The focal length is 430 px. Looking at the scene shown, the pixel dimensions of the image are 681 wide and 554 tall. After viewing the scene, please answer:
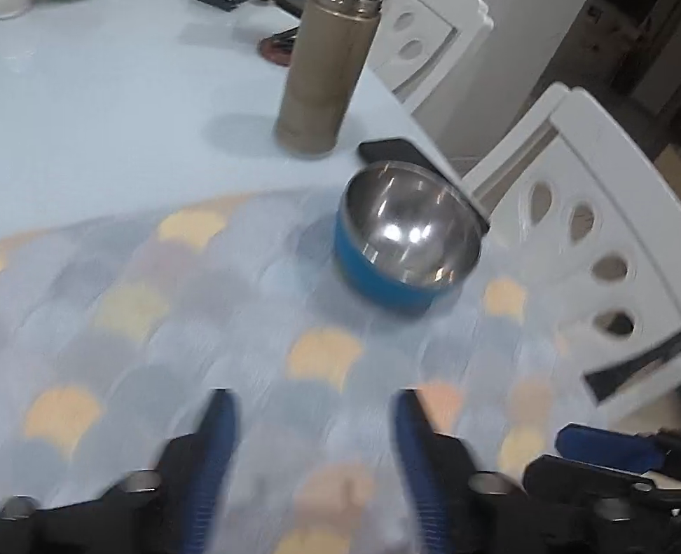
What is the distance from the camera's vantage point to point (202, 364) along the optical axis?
10.68 inches

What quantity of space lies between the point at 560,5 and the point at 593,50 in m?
3.079

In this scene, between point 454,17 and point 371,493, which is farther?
point 454,17

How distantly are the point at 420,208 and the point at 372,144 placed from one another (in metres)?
0.142

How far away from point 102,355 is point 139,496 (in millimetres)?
222

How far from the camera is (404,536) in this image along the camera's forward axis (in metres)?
0.244

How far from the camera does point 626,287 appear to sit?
38.5 cm

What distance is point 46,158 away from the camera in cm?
33.4

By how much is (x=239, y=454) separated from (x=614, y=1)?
4517mm

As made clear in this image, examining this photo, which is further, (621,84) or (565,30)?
(621,84)

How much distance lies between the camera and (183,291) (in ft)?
0.968

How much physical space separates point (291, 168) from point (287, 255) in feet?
0.377

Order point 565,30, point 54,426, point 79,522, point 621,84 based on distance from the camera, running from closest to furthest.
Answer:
point 79,522 < point 54,426 < point 565,30 < point 621,84

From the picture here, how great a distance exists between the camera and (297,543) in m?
0.225

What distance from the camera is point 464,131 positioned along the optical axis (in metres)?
1.483

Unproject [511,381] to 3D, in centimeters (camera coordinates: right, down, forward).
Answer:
(14.5, 8.6, 33.4)

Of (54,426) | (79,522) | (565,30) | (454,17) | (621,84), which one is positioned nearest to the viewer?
(79,522)

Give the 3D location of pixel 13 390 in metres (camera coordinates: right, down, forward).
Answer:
(-0.214, 0.074, 0.216)

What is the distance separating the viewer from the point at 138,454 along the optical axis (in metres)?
0.226

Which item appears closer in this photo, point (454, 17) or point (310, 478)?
point (310, 478)

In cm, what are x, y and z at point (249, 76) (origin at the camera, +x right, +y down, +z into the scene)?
(-11.0, -25.3, 49.0)

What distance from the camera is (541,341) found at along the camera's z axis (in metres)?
0.368

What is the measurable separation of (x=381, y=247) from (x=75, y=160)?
0.975 feet
